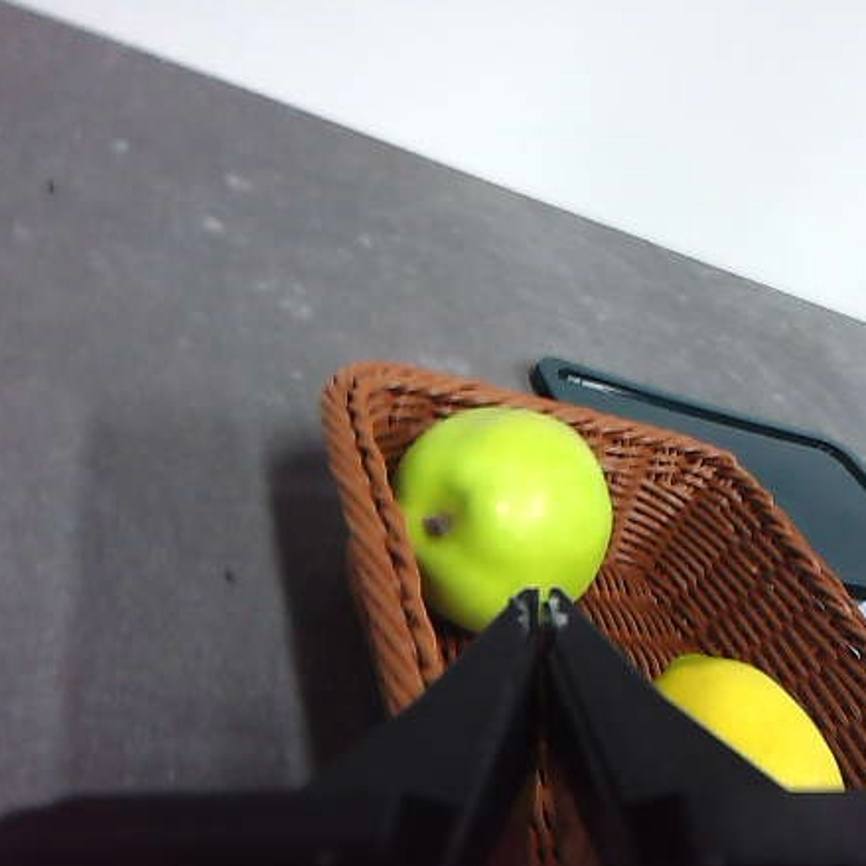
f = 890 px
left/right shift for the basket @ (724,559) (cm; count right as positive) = 7.7
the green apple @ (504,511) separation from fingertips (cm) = 12.8
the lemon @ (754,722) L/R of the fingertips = right
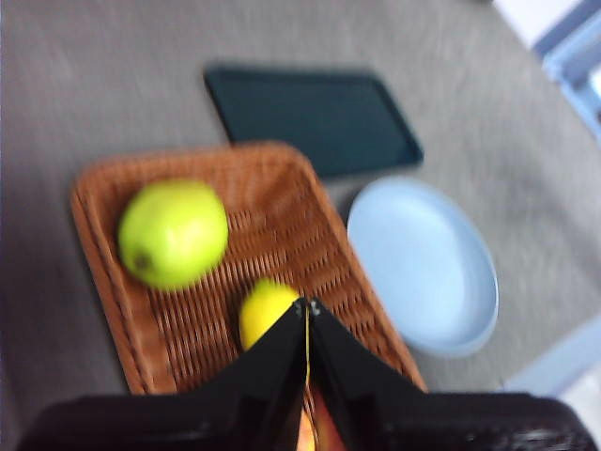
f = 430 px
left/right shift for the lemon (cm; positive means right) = -3.2
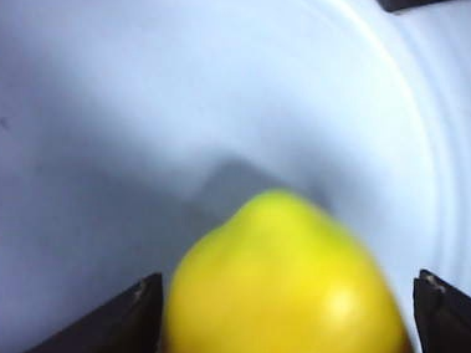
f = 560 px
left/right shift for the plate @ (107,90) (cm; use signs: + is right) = -5.6
